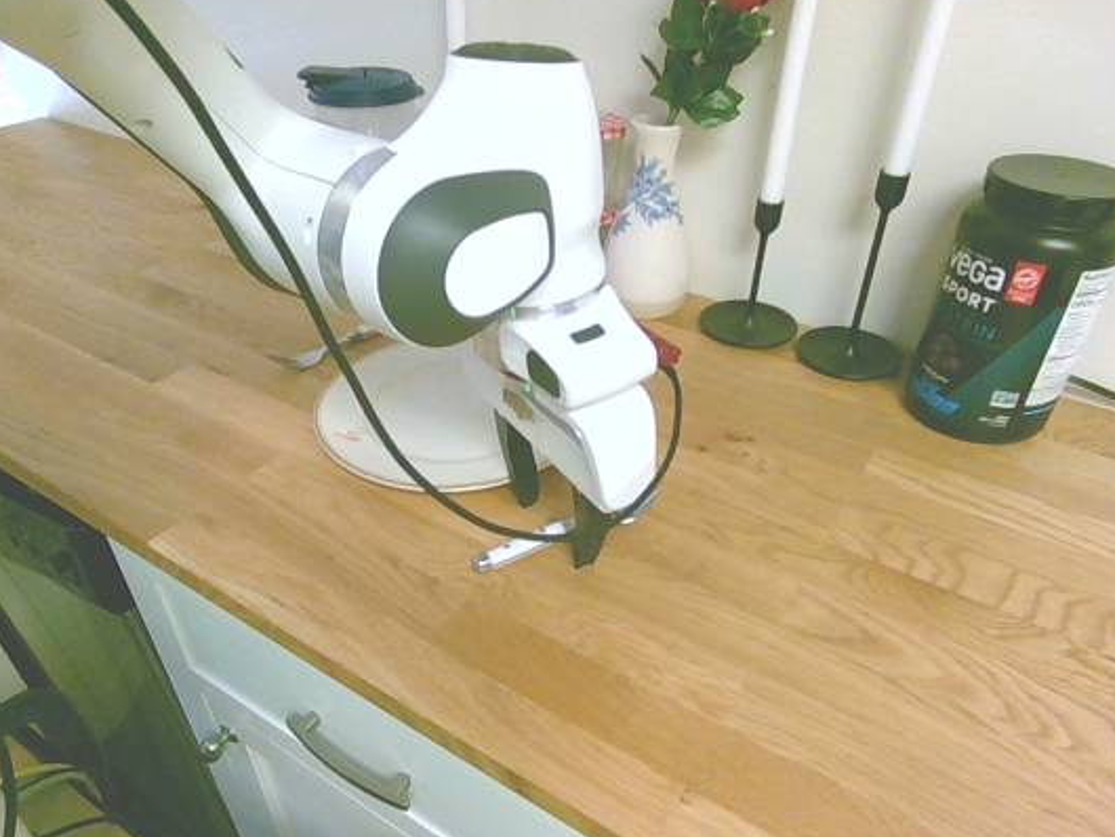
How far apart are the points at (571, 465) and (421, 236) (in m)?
0.20
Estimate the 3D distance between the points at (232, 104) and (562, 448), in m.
0.27
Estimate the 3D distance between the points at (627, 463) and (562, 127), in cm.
19.2
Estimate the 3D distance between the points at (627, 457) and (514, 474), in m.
0.18
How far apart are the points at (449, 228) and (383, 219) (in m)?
0.03
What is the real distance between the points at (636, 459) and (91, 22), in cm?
34.1
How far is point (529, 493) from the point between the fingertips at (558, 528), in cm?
4.2
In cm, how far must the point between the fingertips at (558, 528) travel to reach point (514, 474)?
5.6
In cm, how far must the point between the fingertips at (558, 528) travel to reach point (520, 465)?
5.8
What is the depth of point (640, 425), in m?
0.49
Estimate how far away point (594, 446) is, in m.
0.49
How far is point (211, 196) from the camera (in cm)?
42.6
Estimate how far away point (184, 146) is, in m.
0.39
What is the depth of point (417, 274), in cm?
38.3
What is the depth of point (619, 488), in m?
0.51
